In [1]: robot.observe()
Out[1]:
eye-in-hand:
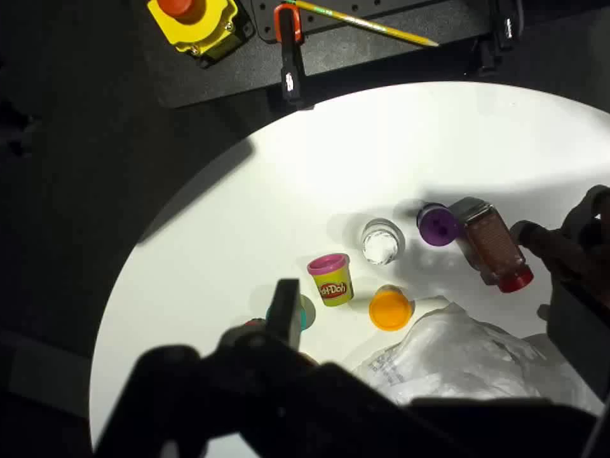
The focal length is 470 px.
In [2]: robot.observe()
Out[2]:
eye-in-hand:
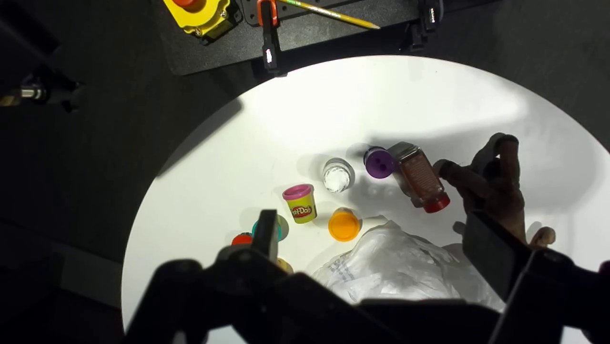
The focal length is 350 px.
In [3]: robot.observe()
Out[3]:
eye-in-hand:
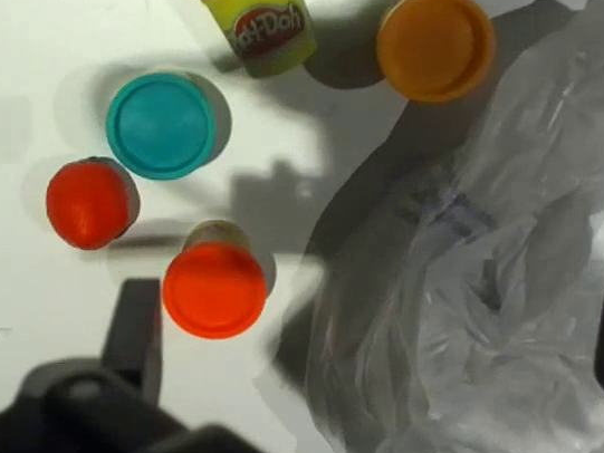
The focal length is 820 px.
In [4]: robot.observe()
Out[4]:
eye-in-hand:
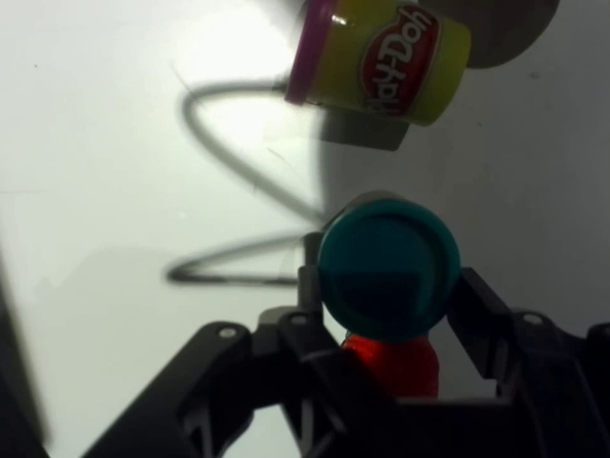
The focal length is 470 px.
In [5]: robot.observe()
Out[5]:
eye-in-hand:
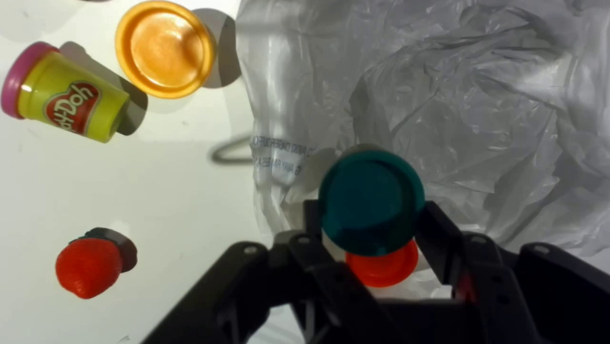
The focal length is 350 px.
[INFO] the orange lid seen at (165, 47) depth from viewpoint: 19.1 cm
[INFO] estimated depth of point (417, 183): 15.7 cm
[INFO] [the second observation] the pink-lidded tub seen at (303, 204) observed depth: 58.6 cm
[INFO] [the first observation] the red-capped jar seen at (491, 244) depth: 53.1 cm
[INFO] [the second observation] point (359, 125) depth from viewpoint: 59.3 cm
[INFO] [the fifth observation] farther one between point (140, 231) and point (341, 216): point (140, 231)
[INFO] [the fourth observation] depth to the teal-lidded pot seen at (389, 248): 16.1 cm
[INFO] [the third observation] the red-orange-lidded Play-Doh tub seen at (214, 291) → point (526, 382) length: 20.0 cm
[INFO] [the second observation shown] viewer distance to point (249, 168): 62.8 cm
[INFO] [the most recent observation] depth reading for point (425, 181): 27.8 cm
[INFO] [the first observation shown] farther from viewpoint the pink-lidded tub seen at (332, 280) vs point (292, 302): the pink-lidded tub seen at (332, 280)
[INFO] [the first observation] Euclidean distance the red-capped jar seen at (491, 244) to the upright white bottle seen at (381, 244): 13.0 cm
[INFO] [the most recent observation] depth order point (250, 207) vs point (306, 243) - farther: point (250, 207)
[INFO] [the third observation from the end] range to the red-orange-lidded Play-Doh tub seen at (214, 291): 36.9 cm
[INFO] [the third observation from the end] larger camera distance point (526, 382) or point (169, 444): point (526, 382)
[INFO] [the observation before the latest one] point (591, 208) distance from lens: 20.6 cm
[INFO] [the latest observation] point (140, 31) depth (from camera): 18.7 cm
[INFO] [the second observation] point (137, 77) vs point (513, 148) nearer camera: point (513, 148)
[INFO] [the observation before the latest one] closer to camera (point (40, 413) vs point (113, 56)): point (113, 56)
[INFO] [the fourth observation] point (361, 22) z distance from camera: 15.0 cm
